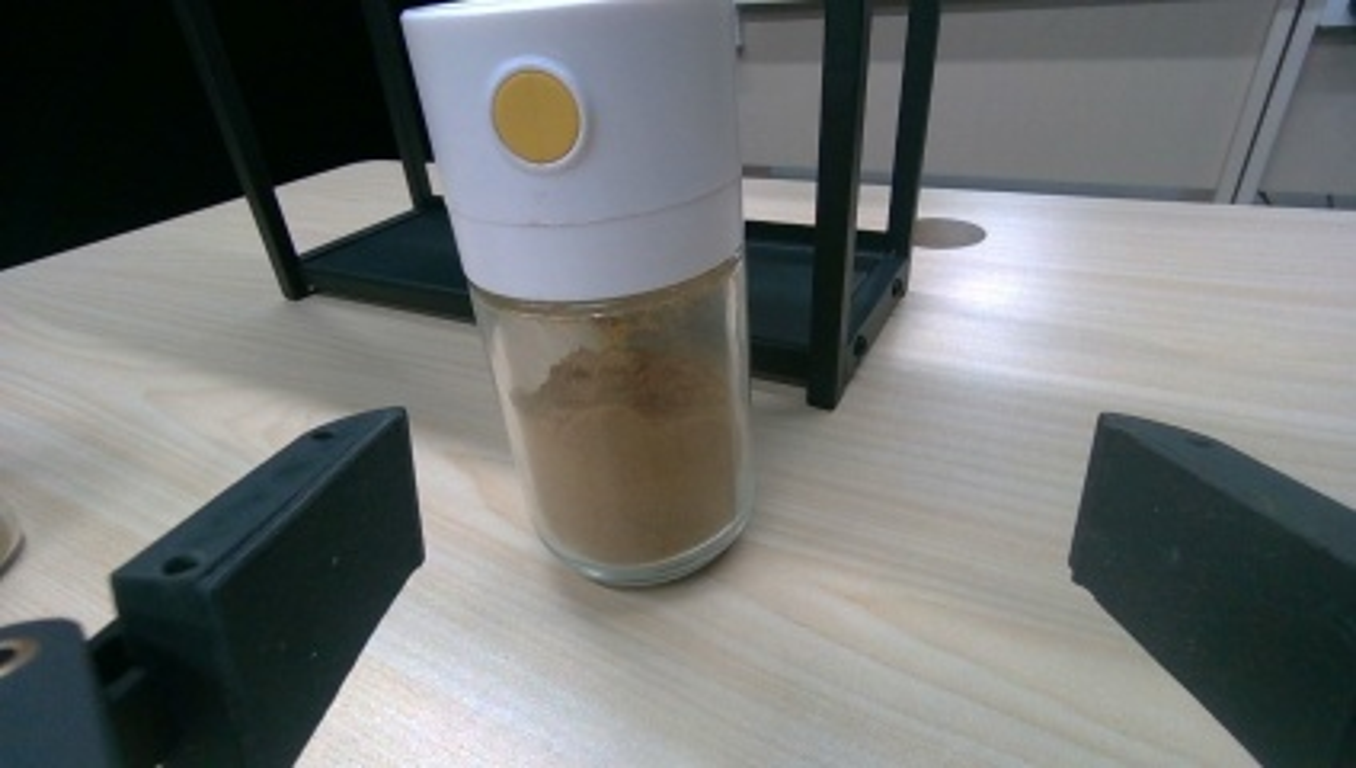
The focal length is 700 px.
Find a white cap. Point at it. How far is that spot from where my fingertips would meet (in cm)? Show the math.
Where the fingertips would meet: at (732, 425), depth ≈ 11.2 cm
White cap: at (615, 180), depth ≈ 9.9 cm
Ahead = object depth - fingertip depth = 9.9 - 11.2 = -1.3 cm
Right of the fingertips ≈ -1.8 cm
Down from the fingertips ≈ -3.5 cm
Straight-line distance = √(ahead² + right² + down²) = √((-1.3)² + (-1.8)² + (-3.5)²) = 4.1 cm
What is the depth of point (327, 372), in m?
0.23
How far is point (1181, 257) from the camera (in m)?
0.27
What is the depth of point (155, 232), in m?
0.40
